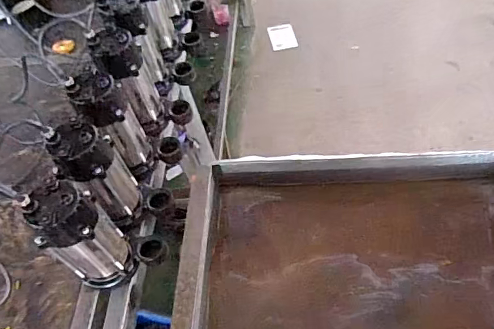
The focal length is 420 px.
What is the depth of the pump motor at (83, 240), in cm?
73.2
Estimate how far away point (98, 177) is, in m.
0.745
